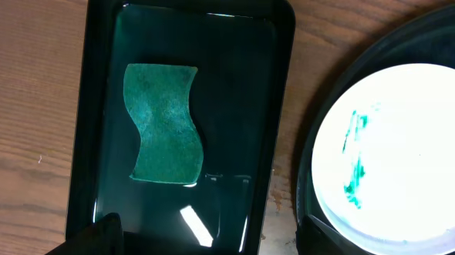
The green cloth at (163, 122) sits one hundred sixty-three millimetres from the gripper's fingertips.
